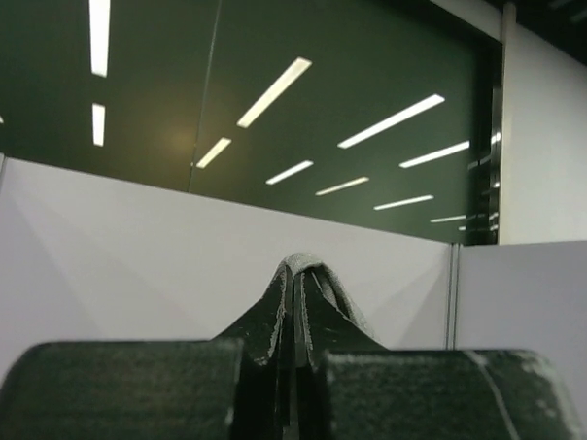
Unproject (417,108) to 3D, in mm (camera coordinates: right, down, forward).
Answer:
(556, -502, 1704)

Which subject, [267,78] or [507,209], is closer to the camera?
[267,78]

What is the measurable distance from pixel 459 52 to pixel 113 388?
2212mm

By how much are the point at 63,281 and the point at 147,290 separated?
155mm

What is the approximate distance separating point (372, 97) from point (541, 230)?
1.272 m

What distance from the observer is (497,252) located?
1116 millimetres

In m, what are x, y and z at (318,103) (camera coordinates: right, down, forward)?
(0.094, -0.443, 1.454)

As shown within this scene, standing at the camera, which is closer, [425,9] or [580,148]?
[425,9]

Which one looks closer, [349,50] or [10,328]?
[10,328]

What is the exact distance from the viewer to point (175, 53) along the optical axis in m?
1.223

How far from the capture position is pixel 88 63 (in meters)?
1.104

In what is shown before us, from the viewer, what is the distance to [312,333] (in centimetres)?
8.1

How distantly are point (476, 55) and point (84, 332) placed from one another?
211.5 centimetres

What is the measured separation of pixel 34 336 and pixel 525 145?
7.631 feet

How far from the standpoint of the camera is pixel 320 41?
1493 millimetres

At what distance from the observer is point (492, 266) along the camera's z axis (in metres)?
1.123

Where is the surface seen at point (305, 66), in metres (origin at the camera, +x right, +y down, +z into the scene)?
(0.046, -0.582, 1.449)

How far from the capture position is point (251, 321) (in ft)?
0.292

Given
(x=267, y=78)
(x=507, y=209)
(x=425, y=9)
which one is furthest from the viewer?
(x=507, y=209)

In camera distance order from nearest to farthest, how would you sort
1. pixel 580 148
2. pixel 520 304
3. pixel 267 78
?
pixel 520 304
pixel 267 78
pixel 580 148

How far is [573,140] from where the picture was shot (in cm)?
232.9

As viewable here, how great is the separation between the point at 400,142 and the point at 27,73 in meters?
1.322

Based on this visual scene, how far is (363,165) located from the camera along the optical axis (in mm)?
1517
